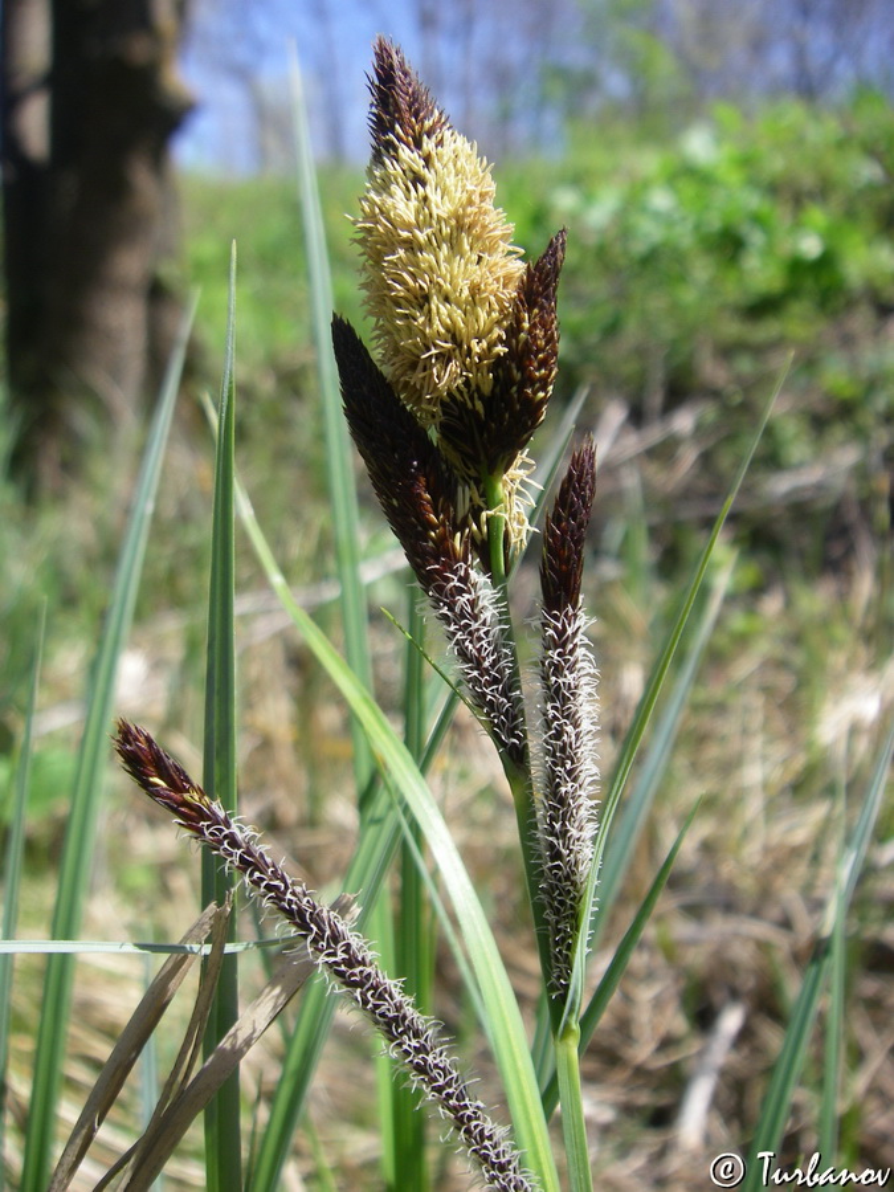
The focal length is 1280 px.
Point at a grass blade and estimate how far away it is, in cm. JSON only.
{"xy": [645, 717], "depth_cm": 14.0}
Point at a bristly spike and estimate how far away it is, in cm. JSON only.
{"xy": [566, 717], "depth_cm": 12.9}
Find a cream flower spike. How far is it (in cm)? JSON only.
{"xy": [431, 248], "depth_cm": 12.6}
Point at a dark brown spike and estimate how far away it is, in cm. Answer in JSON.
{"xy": [399, 461], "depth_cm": 12.6}
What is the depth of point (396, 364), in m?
0.13
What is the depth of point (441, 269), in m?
0.13
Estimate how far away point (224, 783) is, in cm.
14.9
